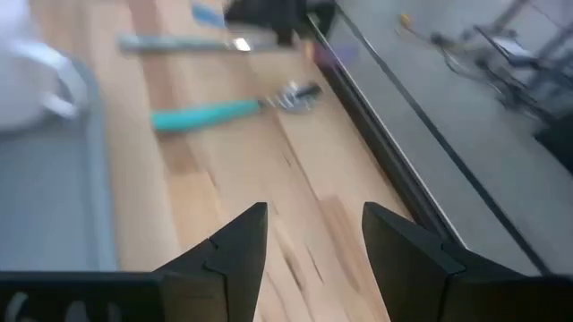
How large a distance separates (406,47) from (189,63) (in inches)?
99.04

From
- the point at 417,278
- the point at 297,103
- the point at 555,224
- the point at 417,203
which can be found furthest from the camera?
the point at 555,224

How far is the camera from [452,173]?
5.559 feet

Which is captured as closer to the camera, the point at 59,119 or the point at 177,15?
the point at 59,119

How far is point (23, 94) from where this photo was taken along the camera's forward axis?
0.717 feet

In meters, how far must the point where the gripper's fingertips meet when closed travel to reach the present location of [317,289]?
0.157

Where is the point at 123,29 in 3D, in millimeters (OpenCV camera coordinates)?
(-198, -161, 349)

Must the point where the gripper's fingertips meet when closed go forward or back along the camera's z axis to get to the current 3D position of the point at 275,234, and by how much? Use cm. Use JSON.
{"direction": "forward", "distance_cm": 14.7}

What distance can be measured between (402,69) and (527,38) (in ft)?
5.346

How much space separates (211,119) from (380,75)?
202.7cm

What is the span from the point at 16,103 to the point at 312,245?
0.261m

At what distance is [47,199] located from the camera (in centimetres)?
21.9

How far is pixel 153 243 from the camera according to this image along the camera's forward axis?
0.224 m

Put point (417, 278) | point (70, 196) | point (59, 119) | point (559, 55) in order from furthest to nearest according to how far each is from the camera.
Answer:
point (559, 55) → point (59, 119) → point (70, 196) → point (417, 278)

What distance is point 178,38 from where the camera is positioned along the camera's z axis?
0.364 meters

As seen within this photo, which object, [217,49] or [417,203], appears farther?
[217,49]

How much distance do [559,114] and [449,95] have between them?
0.792m

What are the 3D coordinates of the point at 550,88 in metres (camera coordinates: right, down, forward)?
(2.143, -0.607, 2.353)

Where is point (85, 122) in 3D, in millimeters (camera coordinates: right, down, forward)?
(-183, -37, 262)

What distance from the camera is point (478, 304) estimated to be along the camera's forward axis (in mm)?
51

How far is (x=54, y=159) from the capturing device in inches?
9.33

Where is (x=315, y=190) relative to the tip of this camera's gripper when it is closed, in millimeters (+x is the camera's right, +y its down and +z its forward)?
(18, 8, 185)

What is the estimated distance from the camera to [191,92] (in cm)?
32.1

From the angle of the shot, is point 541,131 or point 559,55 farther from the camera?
point 559,55

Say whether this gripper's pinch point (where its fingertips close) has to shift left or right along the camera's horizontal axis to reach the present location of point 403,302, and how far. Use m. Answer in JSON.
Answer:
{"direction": "right", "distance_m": 0.020}

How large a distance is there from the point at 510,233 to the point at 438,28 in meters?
2.114

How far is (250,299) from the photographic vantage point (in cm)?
8.1
